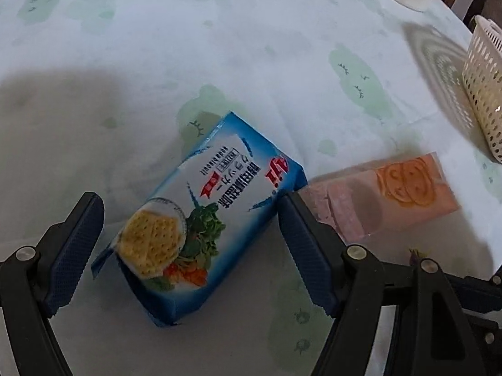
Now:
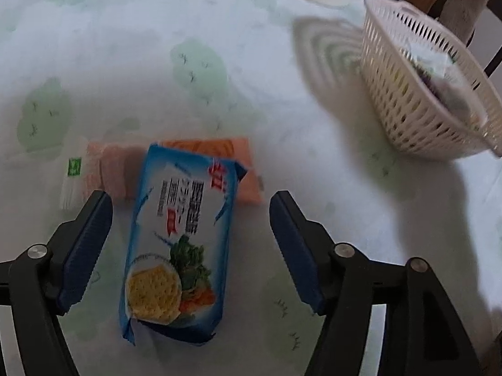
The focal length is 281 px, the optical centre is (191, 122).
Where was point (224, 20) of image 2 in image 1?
[354, 24]
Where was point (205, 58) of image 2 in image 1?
[360, 69]
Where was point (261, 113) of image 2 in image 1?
[419, 131]
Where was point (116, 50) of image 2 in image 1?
[273, 53]
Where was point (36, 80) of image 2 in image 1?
[185, 90]
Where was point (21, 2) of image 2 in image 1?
out of view
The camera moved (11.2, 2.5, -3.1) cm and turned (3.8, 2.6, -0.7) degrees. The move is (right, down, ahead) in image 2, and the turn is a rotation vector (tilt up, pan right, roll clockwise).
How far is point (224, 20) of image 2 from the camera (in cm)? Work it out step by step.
Same point in image 1: (354, 24)
Lens distortion: too large to triangulate
Depth by eye ~ 26.6 cm
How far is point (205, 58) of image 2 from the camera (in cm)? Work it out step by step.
Same point in image 1: (360, 69)
Lens distortion: too large to triangulate
Depth by eye ~ 22.7 cm
